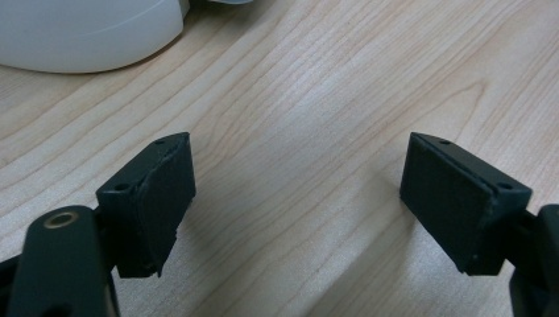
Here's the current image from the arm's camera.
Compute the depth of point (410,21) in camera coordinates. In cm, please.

14.1 centimetres

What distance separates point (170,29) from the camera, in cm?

12.2 centimetres

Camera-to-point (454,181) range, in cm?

7.2 centimetres

